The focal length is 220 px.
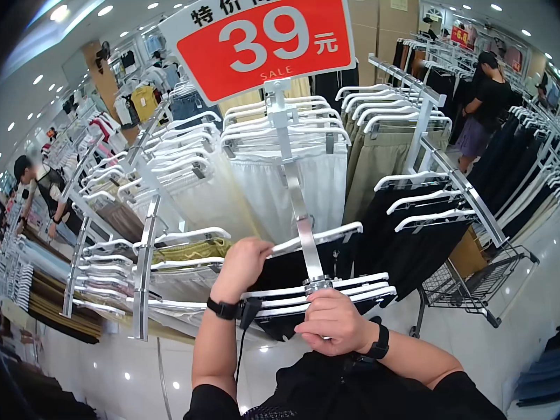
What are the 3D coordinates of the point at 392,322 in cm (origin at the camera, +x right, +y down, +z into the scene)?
(78.3, 79.5, 121.7)

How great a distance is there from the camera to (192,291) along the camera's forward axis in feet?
2.135

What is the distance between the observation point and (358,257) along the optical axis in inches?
37.24

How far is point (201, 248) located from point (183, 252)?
0.220 ft

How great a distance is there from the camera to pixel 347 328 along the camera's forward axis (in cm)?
26.0

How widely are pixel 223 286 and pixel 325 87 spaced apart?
5.907 feet

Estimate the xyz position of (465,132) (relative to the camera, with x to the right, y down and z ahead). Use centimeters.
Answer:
(169.0, -74.7, 133.5)

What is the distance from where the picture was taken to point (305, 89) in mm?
1570

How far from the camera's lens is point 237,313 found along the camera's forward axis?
15.05 inches

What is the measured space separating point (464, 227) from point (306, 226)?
1.892ft

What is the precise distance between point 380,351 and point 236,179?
0.609m

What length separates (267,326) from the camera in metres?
0.738

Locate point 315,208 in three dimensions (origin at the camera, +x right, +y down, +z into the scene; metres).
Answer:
(0.123, -0.006, 0.736)

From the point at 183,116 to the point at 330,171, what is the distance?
4.939 feet

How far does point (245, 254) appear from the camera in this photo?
406 mm

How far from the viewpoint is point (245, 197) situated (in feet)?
2.430

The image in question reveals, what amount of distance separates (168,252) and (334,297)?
0.550 meters

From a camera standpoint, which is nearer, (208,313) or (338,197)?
(208,313)

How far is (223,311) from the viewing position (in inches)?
14.22
